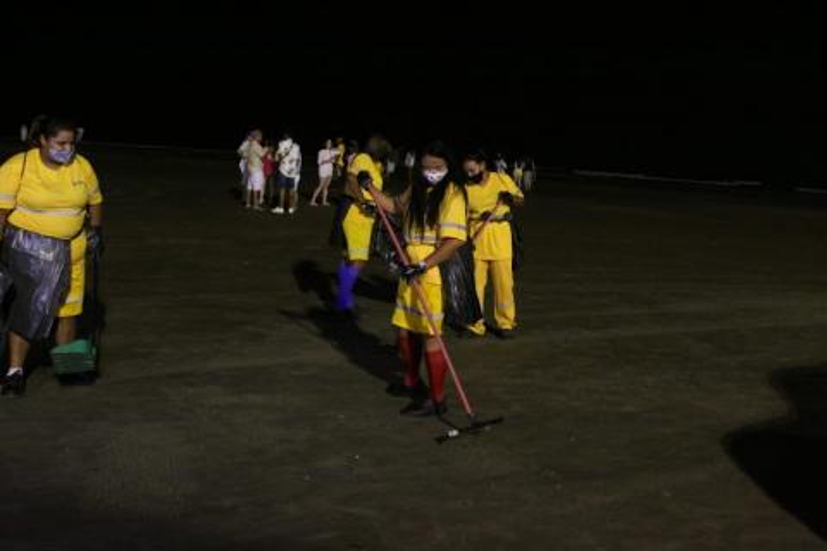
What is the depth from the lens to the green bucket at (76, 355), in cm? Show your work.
Opposite edges: (49, 355), (97, 355)
True span parallel to the image plane ≈ 30.1 cm
Apparent span = 97 - 49 = 48 px
Focal length ≈ 1340 px
Depth = focal length × true span / apparent span = 1340 × 30.1 / 48 = 840.3 cm
